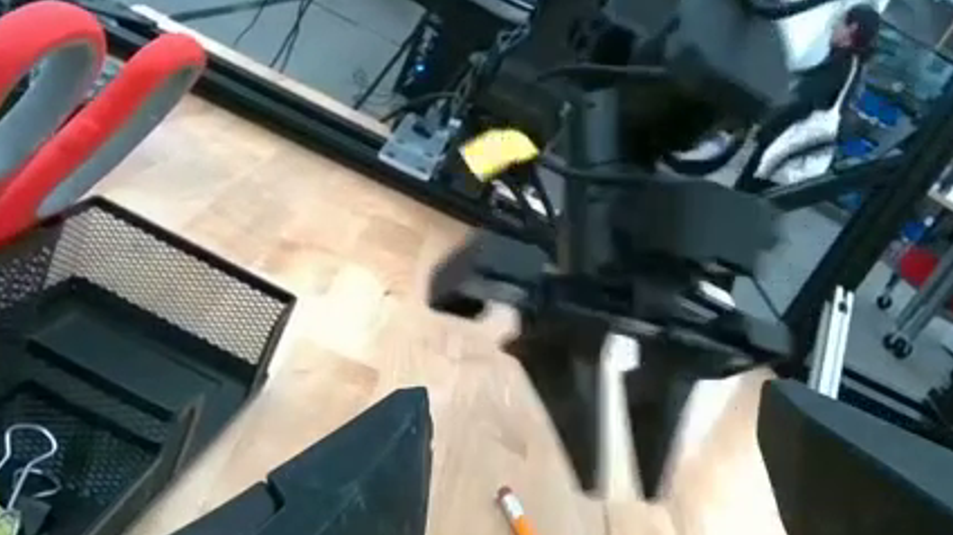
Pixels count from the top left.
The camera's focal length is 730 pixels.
**In the wrist camera image, does the organizer at <97, 336> need to be moved right or left to be at the pencil at <511, 506>?**
right

**Along the horizontal axis of the image, is the scissors at <12, 169> left or right of the pencil at <511, 506>?**
left

**To get to the scissors at <12, 169>, which way along the depth axis does the organizer at <97, 336> move, closer to the camera or farther from it?**
closer

